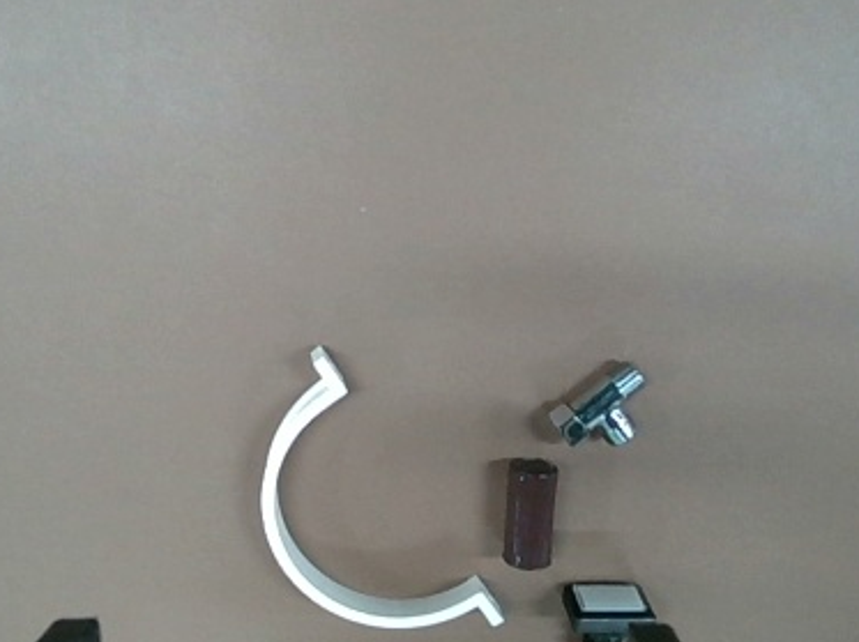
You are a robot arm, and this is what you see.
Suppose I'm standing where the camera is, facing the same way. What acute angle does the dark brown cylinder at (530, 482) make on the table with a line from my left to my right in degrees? roughly 89 deg
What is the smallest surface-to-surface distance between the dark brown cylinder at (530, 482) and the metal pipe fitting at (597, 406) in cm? roughly 1.8 centimeters
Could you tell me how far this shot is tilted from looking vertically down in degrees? roughly 12 deg
